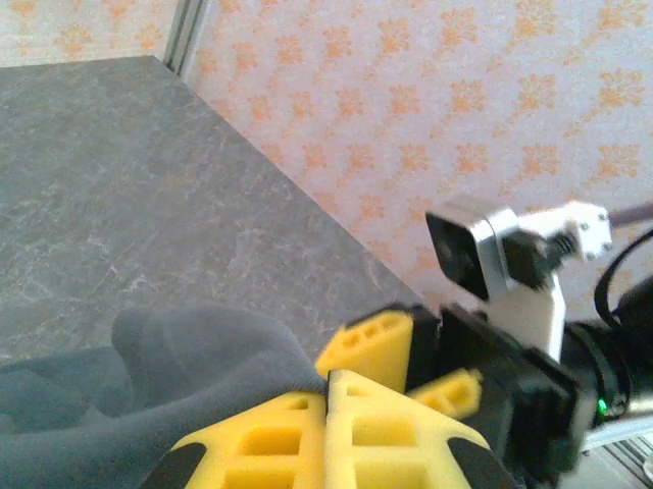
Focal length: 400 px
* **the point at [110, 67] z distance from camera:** 66.4 centimetres
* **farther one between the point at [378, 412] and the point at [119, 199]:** the point at [119, 199]
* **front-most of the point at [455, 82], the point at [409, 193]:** the point at [455, 82]
